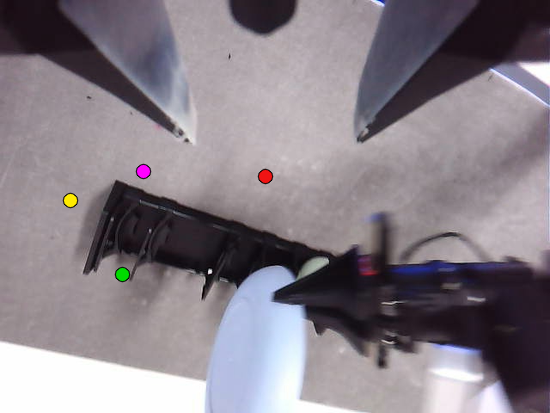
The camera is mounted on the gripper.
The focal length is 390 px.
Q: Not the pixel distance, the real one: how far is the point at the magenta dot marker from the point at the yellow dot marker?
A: About 11.9 centimeters
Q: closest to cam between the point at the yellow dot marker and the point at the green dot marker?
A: The point at the yellow dot marker
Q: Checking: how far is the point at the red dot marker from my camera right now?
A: About 57.8 centimeters
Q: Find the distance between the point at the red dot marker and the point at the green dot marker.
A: About 30.3 centimeters
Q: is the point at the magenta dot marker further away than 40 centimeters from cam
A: Yes
